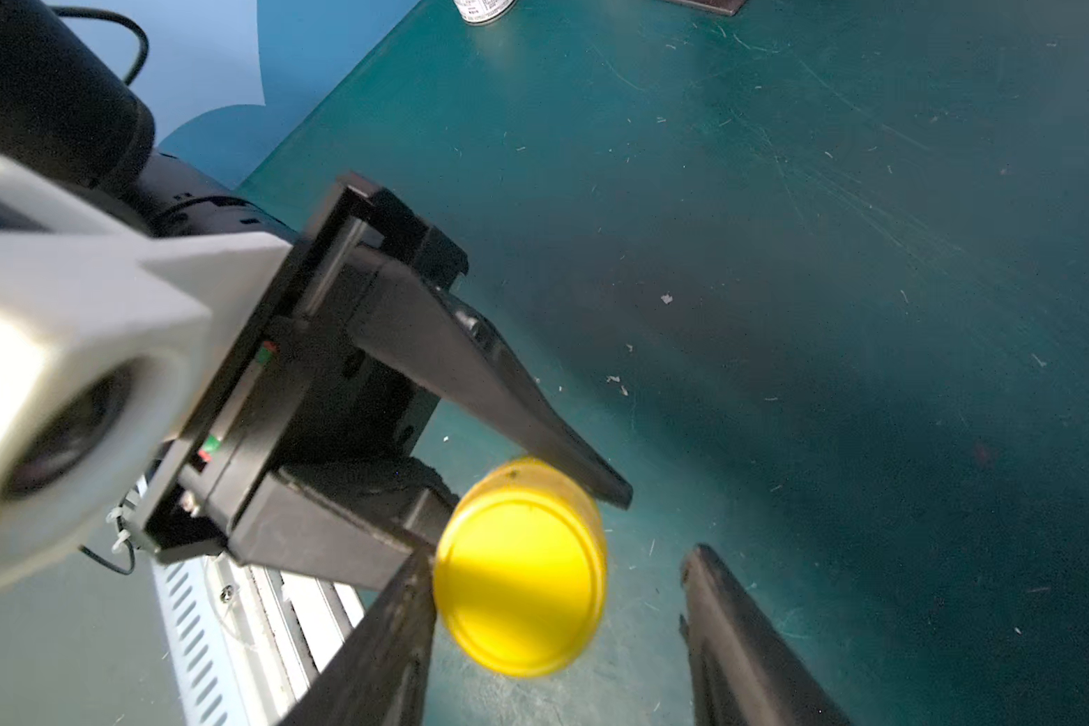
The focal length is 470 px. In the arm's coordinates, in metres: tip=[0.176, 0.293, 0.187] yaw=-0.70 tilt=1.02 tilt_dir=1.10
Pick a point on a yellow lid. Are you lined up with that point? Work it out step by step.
Yellow lid: pixel (521, 568)
Going straight down, the gripper lands at: (552, 583)
Gap right in the image ≈ -0.001 m
Gap up in the image ≈ 0.002 m
Image right, in the arm's axes = (cos(yaw), sin(yaw)) = (cos(-0.70), sin(-0.70)) = (0.765, -0.644)
Image up, in the arm's axes = (-sin(yaw), cos(yaw)) = (0.644, 0.765)
Move = gap right · image right + gap up · image up = -0.001 · (0.765, -0.644) + 0.002 · (0.644, 0.765) = (0.001, 0.002) m
Target = tip + move = (0.176, 0.293) + (0.001, 0.002) = (0.177, 0.295) m
Length of the move = √(0.001² + 0.002²) = 0.002 m
Lined up (within 0.02 m)? 0.002 < 0.02, so yes
